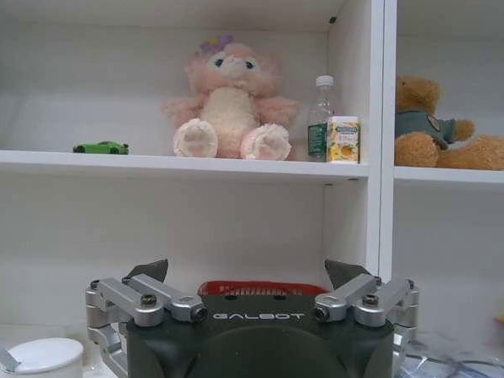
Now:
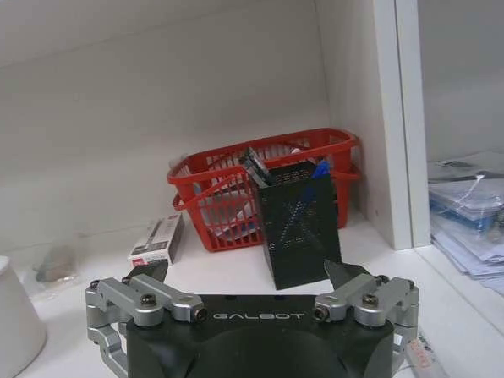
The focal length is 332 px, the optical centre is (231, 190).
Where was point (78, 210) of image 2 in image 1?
hidden
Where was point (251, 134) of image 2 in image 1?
[259, 276]
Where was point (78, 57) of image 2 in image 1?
[144, 185]
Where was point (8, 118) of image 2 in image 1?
[70, 213]
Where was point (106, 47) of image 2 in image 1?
[168, 184]
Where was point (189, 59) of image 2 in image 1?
[226, 209]
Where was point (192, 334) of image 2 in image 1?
on the gripper
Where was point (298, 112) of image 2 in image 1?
[297, 268]
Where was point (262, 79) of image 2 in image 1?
[276, 237]
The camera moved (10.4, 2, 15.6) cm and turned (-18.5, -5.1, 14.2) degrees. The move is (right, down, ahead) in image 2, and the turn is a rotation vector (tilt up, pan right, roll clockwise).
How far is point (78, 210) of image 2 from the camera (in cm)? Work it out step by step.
Same point in image 1: hidden, so can't triangulate
Depth by eye ≈ 62.3 cm
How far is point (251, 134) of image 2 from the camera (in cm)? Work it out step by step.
Same point in image 1: (259, 276)
Lens distortion: small
Without the rotation = (259, 276) rotated by (18.5, 5.1, -14.2) degrees = (295, 155)
Shift in x = 295 - 251 = 44 px
Pixels from centre = 295 - 231 = 64 px
Depth = (focal length × move right - pixels from centre × move ahead) / shift = (332 × 10.4 - 64 × 15.6) / 44 = (3452.8 - 998.4) / 44 = 2454.4 / 44 = 55.8 cm
